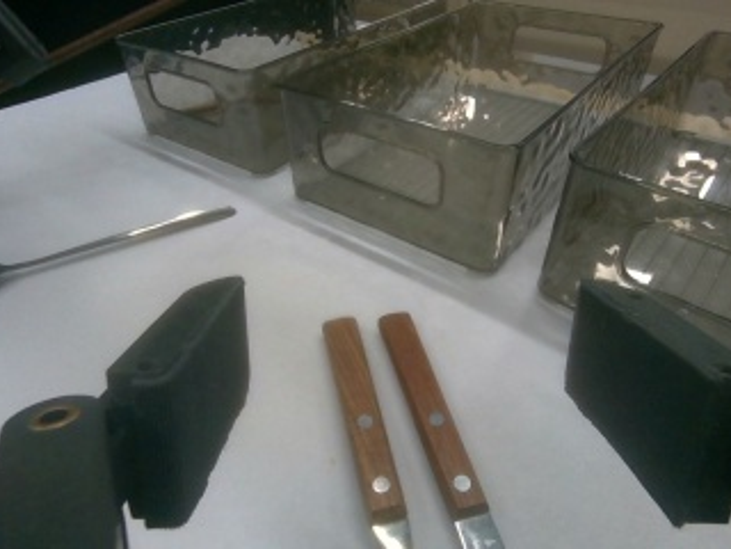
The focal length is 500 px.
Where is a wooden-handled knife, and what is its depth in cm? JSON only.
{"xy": [458, 486], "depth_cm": 17.2}
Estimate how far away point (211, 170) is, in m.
0.373
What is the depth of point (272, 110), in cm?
33.8
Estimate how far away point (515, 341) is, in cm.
23.6
